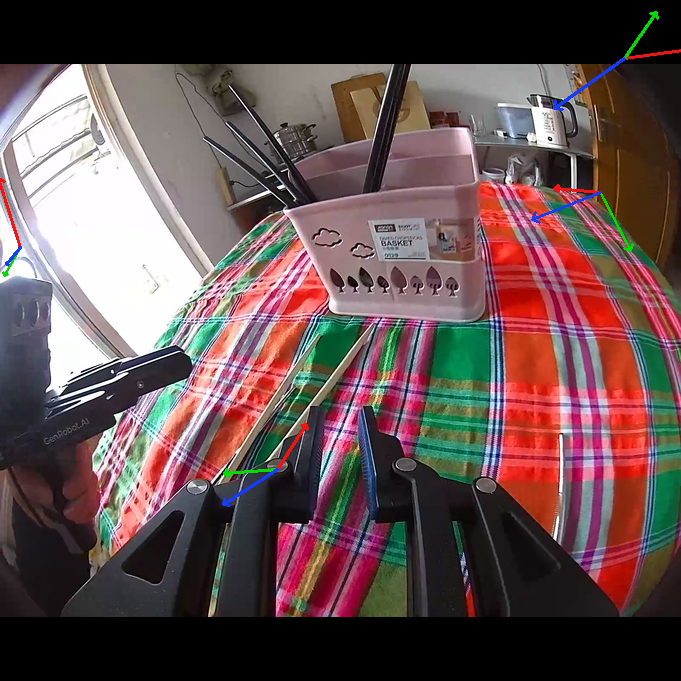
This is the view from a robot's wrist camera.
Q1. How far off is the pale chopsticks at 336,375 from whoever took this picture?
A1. 7.9 in.

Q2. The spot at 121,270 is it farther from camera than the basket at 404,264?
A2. Yes.

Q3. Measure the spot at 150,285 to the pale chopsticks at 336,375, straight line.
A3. 163.6 in.

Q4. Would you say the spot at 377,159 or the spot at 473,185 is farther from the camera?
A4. The spot at 377,159.

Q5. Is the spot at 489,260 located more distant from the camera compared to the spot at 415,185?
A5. Yes.

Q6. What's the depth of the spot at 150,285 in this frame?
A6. 122.0 in.

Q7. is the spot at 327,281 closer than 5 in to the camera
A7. No.

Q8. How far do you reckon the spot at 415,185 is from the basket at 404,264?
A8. 2.6 in.

